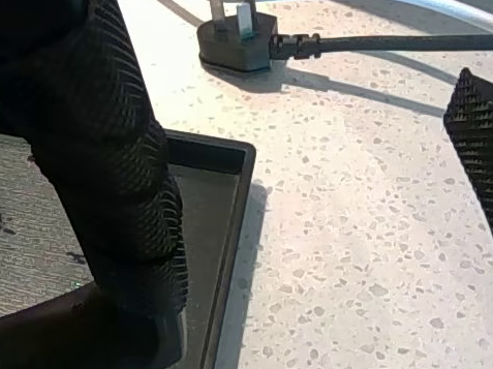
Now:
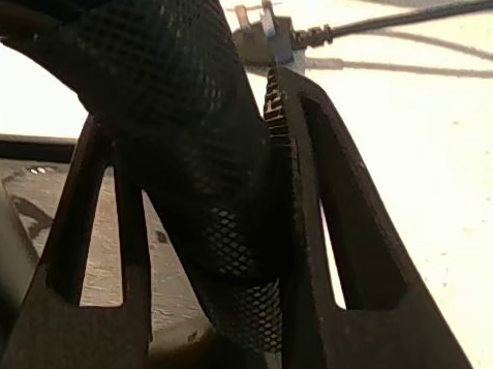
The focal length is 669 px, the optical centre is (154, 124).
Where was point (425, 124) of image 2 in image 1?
[412, 177]
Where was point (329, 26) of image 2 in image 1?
[319, 36]
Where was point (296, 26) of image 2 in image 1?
[280, 29]
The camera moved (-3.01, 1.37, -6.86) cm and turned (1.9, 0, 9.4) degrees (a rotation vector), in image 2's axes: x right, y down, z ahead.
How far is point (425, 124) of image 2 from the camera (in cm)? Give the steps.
Match in image 1: (412, 177)
Lens distortion: small
Without the rotation = (412, 177) rotated by (-1.9, 0, -9.4) degrees = (420, 156)
Shift in y = 156 - 124 = 32 px
Pixels from centre = 156 - 124 = 32 px
Depth = (focal length * move down - pixels from centre * move ahead) / shift = (669 * 1.37 - 32 * (-6.86)) / 32 = (916.53 - (-219.52)) / 32 = 1136.05 / 32 = 35.5 cm
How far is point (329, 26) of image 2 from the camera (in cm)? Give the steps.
Match in image 1: (319, 36)
Lens distortion: small
Without the rotation = (319, 36) rotated by (-1.9, 0, -9.4) degrees = (304, 33)
Shift in x = 304 - 329 = -25 px
Pixels from centre = 304 - 154 = 150 px
Depth = (focal length * move right - pixels from centre * move ahead) / shift = (669 * (-3.01) - 150 * (-6.86)) / (-25) = (-2013.69 - (-1029)) / (-25) = -984.69 / (-25) = 39.4 cm
